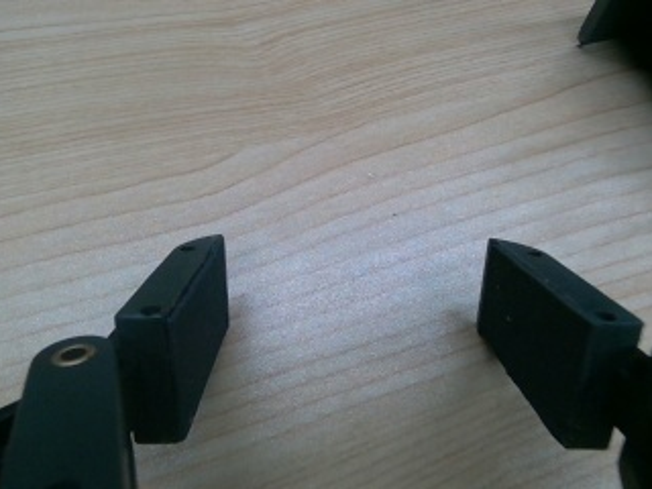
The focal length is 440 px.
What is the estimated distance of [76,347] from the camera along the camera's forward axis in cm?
6.5

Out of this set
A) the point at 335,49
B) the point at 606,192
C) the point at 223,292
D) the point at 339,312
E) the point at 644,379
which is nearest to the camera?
the point at 644,379

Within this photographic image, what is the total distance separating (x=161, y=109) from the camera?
5.59 inches

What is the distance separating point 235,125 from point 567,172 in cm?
10.2

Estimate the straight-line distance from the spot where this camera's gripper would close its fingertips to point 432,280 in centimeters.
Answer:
2.2

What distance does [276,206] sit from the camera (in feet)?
0.409

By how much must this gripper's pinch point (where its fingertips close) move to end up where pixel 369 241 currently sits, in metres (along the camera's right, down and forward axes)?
(0.006, -0.008, 0.006)

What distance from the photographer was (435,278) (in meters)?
0.115

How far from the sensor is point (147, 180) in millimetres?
128

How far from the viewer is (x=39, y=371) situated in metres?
0.060

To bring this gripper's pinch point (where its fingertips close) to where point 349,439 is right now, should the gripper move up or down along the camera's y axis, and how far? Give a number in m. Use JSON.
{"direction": "down", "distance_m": 0.034}

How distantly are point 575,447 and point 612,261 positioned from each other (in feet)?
0.224

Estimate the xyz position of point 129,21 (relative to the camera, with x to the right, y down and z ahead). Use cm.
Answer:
(-7.4, -8.4, 16.4)

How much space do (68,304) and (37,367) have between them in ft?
0.173

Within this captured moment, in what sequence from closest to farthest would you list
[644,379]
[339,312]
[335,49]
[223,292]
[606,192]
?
1. [644,379]
2. [223,292]
3. [339,312]
4. [606,192]
5. [335,49]

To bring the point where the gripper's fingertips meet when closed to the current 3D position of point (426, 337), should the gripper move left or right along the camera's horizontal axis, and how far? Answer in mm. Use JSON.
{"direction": "right", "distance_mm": 18}

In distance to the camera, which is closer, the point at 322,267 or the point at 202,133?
the point at 322,267

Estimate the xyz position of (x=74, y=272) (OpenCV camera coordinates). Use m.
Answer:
(-0.065, 0.007, 0.112)

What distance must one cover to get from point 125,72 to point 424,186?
10.9 centimetres

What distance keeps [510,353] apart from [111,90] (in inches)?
5.62

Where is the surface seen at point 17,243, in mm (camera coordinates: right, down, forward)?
(-83, 0, 116)

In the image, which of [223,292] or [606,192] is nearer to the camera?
[223,292]

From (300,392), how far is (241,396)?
0.013 m

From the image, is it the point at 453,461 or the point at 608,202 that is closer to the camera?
the point at 453,461

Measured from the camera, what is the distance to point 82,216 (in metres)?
0.121

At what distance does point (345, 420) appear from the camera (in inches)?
3.83

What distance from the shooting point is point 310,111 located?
14.4cm
